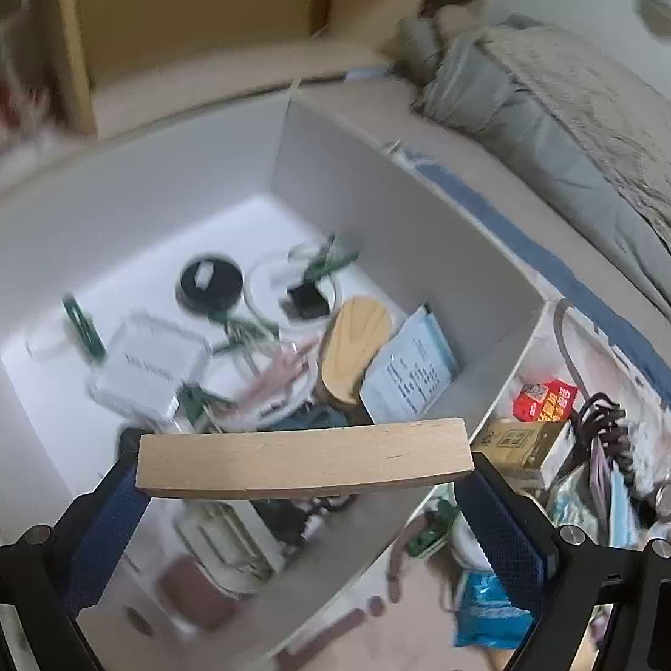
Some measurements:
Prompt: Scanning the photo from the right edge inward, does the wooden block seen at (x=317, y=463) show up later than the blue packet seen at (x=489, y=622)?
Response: yes

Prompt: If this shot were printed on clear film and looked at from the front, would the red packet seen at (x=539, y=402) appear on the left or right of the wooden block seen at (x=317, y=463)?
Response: right

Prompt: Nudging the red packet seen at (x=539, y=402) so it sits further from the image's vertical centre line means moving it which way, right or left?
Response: right

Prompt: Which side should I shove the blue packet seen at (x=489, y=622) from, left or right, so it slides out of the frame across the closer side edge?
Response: left

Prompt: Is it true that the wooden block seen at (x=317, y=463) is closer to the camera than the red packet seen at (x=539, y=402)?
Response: yes

